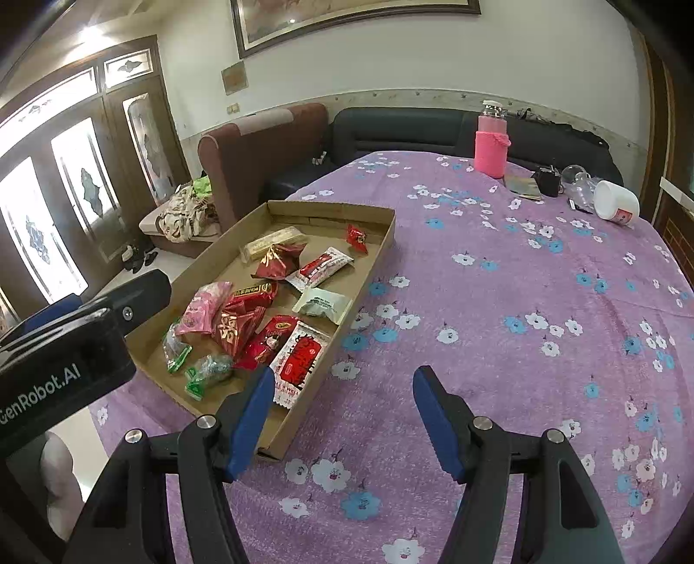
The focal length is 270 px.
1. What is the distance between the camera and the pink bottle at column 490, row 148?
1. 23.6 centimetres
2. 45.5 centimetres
2.
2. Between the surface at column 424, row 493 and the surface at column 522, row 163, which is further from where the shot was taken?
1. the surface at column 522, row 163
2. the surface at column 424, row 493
1.
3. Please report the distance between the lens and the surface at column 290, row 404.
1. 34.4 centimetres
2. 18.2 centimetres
2.
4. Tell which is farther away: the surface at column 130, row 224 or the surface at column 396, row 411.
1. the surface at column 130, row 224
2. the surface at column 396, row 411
1.
